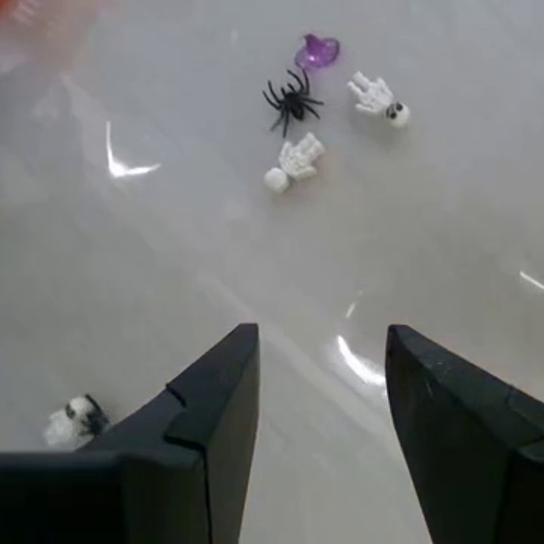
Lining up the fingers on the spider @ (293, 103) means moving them 0.3 inches to the left and 1.9 inches up.
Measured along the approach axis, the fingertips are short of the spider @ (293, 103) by 6.9 inches.
